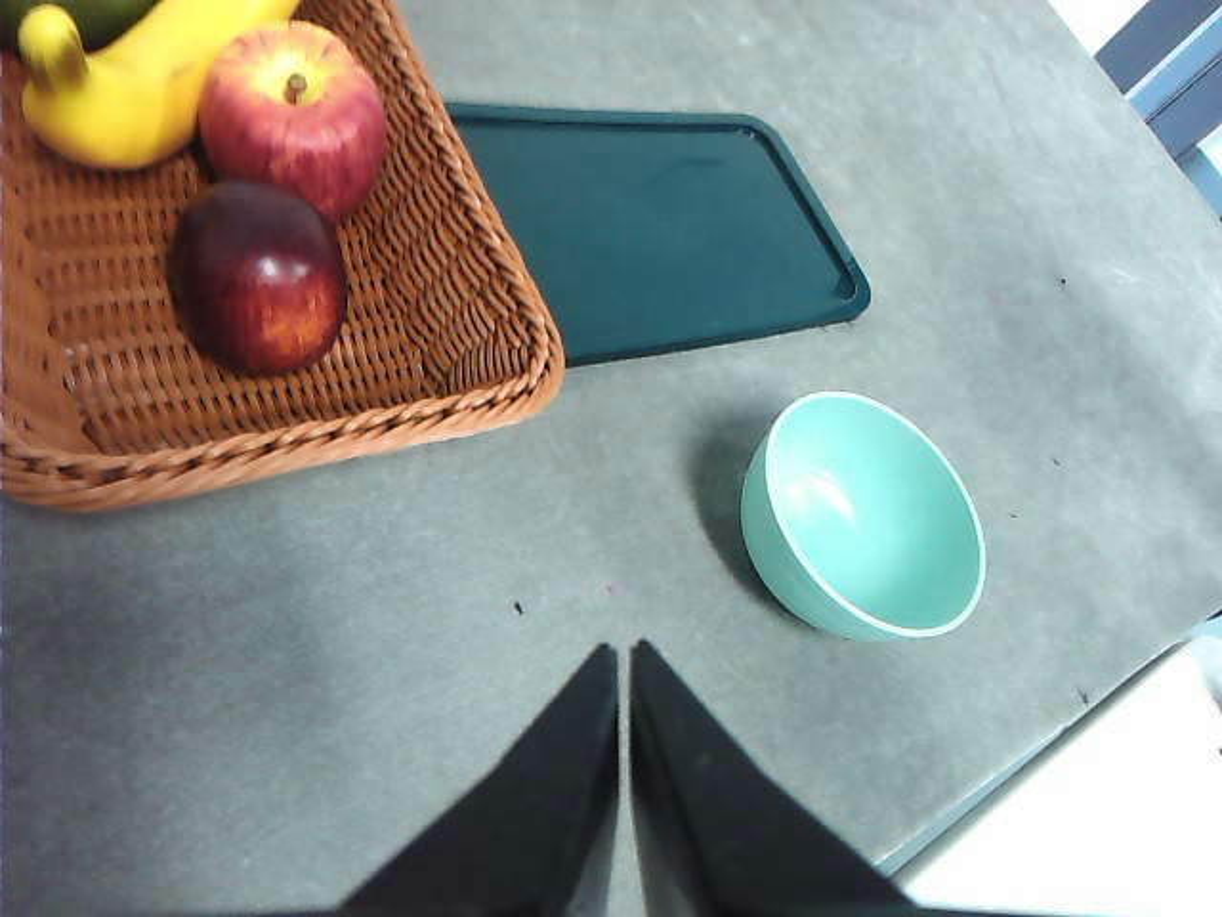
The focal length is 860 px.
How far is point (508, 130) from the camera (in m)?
0.478
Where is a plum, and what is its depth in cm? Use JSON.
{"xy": [260, 276], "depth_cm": 29.2}
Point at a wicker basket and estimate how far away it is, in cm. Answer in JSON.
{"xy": [451, 363], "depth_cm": 36.5}
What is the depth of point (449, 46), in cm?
49.4
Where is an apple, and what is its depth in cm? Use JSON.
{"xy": [294, 115], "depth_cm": 32.4}
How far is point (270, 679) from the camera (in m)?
0.297
